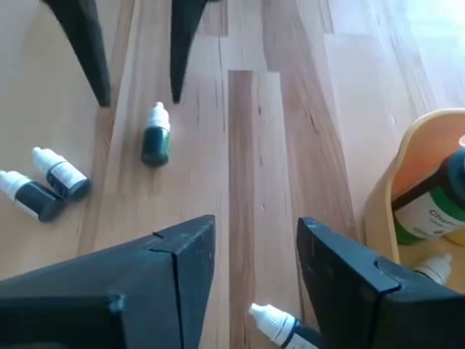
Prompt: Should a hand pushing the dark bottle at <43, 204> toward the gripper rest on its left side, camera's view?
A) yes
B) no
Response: A

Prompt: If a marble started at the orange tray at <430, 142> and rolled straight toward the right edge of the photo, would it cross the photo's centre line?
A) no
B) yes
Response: A

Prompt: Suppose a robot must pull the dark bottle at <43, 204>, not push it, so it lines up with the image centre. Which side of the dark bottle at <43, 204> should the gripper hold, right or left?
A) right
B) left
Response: A

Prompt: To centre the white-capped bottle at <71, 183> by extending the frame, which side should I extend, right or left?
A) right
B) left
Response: B

